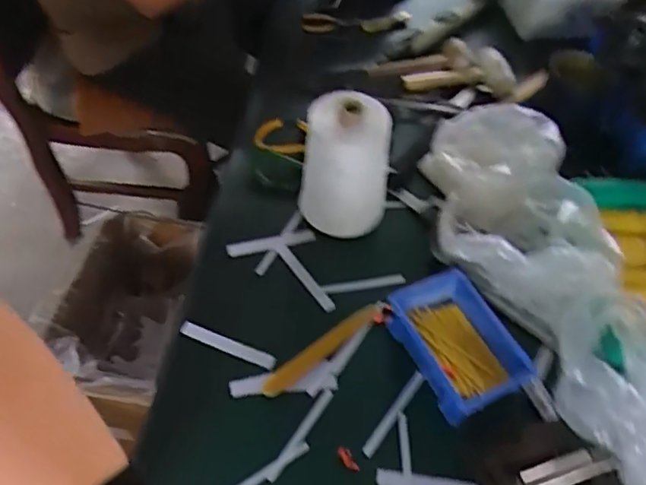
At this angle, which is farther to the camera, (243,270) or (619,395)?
(243,270)

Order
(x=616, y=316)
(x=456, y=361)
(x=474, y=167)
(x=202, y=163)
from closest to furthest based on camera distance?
(x=616, y=316)
(x=456, y=361)
(x=474, y=167)
(x=202, y=163)

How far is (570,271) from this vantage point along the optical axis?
23.61 inches

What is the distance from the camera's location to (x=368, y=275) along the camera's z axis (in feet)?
2.41

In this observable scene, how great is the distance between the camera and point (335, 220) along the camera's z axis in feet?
2.45

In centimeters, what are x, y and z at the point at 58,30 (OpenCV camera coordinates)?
(-50.5, -40.6, 113.2)

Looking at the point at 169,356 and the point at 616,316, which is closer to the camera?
the point at 616,316

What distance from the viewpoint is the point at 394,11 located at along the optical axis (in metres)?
0.99

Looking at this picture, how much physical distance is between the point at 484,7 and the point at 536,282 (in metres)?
0.62

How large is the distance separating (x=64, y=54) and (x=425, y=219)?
33.20 inches

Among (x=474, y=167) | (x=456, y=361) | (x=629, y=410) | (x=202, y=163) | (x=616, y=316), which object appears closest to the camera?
(x=629, y=410)

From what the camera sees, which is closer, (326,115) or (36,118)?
(326,115)

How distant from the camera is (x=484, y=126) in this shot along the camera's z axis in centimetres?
80.0

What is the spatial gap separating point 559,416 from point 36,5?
1.18 meters

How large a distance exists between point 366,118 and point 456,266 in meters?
0.20

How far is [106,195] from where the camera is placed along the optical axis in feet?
4.75

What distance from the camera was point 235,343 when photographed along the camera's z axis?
663mm

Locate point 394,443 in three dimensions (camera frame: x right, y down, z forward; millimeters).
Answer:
(73, 206, 607)

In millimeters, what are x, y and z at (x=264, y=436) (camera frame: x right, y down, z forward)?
(-60, 197, 600)

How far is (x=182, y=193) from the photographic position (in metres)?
1.38

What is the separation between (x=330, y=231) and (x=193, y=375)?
0.846 feet

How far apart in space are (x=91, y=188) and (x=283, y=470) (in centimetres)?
107.9

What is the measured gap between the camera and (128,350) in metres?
1.09
